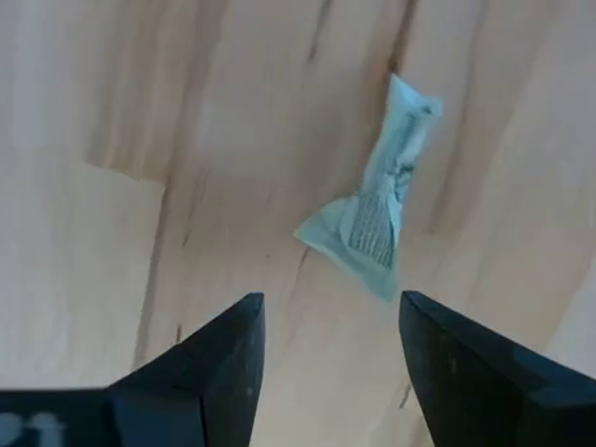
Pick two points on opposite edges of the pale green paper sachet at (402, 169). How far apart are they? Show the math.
True span ≈ 4.8 cm
Edges: (343, 267), (441, 107)
Span in pixels = √((441 − 343)² + (267 − 107)²) = 188 px
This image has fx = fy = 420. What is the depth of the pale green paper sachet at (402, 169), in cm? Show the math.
Depth = focal length × true span / span in pixels = 420 × 4.8 / 188 = 10.7 cm
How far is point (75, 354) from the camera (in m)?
0.136
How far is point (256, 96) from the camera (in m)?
0.112
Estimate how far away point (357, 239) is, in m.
0.113
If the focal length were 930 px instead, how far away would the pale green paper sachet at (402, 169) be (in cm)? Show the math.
Depth = focal length × true span / span in pixels = 930 × 4.8 / 188 = 23.7 cm
